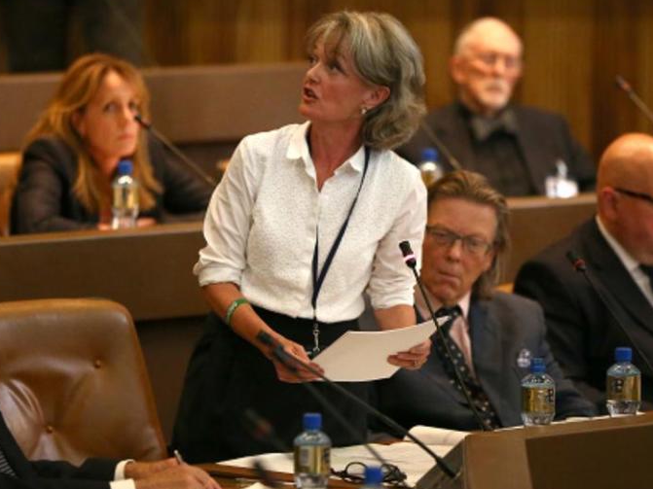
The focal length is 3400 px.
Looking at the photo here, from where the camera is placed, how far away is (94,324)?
676 cm

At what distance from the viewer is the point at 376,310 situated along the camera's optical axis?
22.6 ft

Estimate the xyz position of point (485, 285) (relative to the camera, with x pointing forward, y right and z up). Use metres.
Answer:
(7.78, 0.36, -0.09)

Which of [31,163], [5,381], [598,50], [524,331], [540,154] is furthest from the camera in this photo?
[598,50]

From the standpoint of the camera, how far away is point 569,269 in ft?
27.7

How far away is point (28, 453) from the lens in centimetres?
659

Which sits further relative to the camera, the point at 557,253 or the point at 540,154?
the point at 540,154

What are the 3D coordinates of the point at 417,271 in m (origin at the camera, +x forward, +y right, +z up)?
(7.16, 0.19, -0.06)

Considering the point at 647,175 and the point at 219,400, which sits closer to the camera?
the point at 219,400

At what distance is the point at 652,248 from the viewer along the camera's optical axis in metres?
8.61

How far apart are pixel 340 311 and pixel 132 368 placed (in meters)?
0.44

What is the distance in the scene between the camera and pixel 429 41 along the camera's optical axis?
15.8 m

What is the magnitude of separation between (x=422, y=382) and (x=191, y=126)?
5606 millimetres

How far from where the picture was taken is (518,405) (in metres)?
7.63

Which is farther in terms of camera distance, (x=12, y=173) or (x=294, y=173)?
(x=12, y=173)

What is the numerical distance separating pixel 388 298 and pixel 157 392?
2.08m

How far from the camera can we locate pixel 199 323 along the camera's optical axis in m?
8.87

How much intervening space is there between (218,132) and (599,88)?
141 inches

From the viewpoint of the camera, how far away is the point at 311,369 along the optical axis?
531cm

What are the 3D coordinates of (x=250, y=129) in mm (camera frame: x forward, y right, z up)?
(13056, -291, 441)

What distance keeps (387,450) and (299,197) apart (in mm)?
586

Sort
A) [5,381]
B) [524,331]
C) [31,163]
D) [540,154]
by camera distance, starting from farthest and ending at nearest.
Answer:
[540,154] > [31,163] > [524,331] > [5,381]

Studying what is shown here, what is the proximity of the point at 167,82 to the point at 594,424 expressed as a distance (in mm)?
7548
